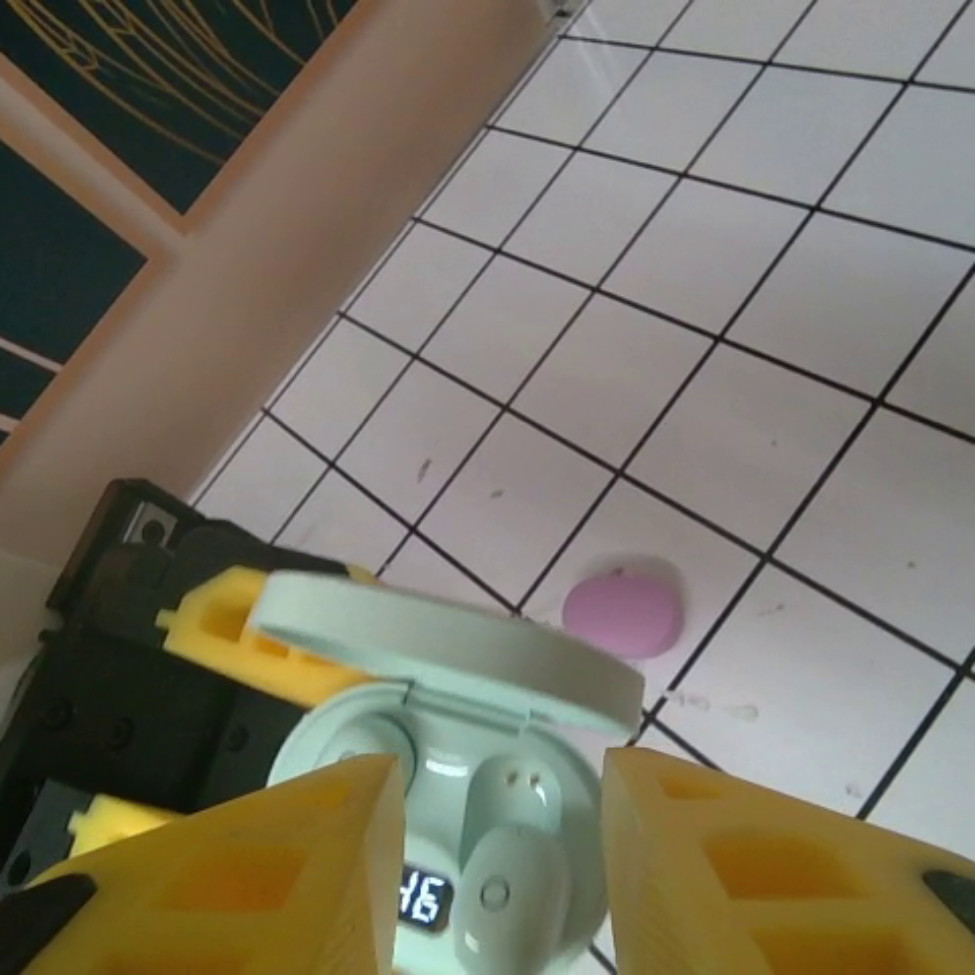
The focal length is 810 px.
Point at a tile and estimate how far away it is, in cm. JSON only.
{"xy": [925, 527], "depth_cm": 37.7}
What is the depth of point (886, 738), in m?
0.348
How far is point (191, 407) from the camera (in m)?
0.683
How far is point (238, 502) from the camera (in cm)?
61.8
